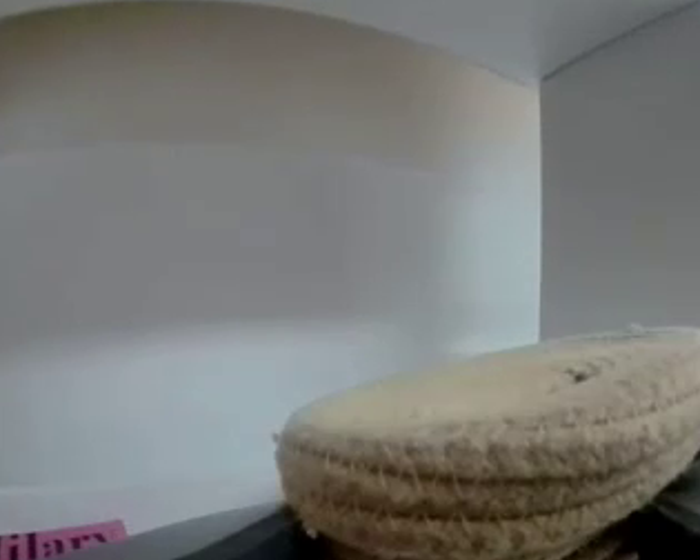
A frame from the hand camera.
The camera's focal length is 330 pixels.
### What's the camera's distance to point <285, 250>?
Approx. 38.7cm.

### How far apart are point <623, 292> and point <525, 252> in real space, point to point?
Approx. 24.4cm.

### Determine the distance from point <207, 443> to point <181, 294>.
Approx. 15.7cm.

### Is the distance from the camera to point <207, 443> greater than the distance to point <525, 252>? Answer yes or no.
No.

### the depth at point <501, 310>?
Approx. 45.4cm.

